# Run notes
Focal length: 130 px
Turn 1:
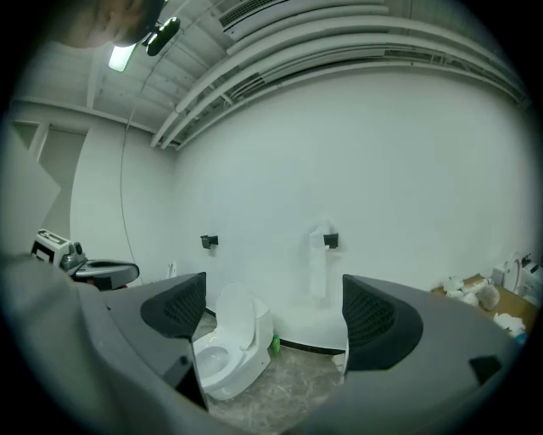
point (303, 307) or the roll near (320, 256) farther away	point (303, 307)
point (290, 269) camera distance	93.0 cm
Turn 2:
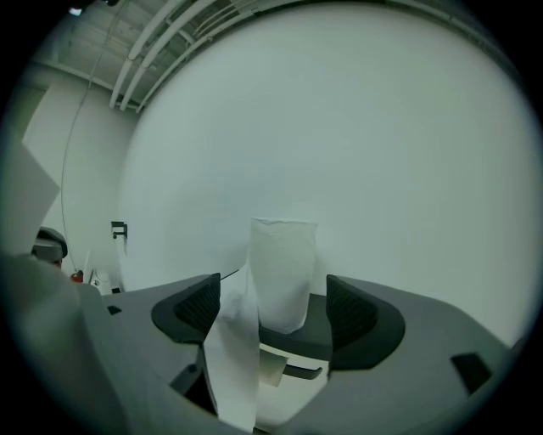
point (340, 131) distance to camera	15.1 cm
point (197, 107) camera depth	30.5 cm
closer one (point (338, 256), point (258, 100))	point (338, 256)
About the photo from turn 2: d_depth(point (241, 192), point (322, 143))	4.5 cm
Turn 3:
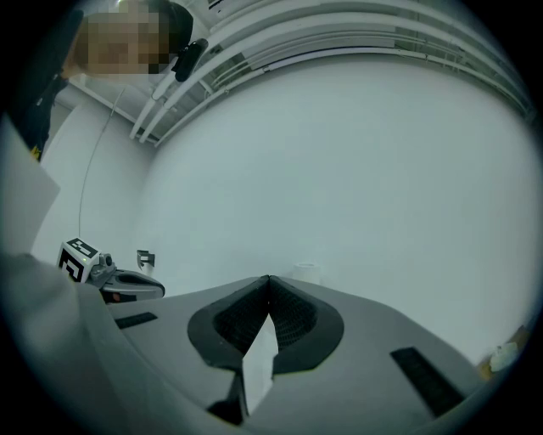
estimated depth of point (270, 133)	53.3 cm
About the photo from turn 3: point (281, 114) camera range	54.2 cm
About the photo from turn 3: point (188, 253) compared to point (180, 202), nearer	point (188, 253)
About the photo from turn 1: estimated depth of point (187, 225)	157.2 cm
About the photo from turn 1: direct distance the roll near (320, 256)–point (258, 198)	66.4 cm
